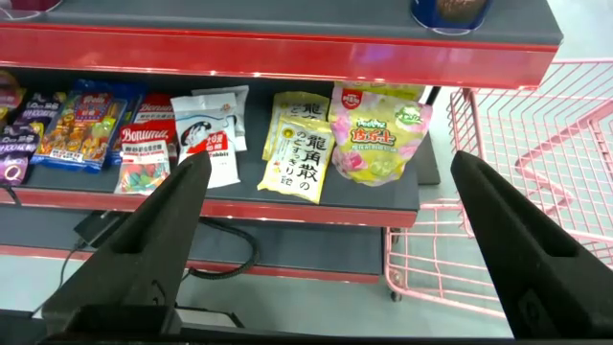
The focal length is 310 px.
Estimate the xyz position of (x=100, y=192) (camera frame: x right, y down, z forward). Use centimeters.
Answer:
(-43.8, 4.1, 66.7)

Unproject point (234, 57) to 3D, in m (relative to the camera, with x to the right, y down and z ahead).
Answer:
(-0.066, -0.107, 0.292)

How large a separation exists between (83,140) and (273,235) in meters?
0.58

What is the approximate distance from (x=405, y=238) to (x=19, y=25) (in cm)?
102.8

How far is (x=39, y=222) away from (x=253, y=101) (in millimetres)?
866

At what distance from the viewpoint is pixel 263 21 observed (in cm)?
27.9

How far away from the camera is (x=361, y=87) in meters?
0.54

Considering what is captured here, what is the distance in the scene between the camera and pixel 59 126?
0.71 metres

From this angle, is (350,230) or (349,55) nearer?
(349,55)

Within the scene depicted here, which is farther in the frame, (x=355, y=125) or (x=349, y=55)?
(x=355, y=125)

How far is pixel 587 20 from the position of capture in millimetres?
1697

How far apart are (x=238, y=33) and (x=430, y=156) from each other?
3.522 ft

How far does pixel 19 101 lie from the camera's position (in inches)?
30.47

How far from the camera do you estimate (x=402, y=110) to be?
52.7 centimetres

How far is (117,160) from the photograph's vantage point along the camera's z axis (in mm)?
692

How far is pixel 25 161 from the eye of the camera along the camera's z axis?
0.69 meters

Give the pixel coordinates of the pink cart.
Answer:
(546,192)

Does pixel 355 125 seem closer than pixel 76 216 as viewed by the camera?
Yes
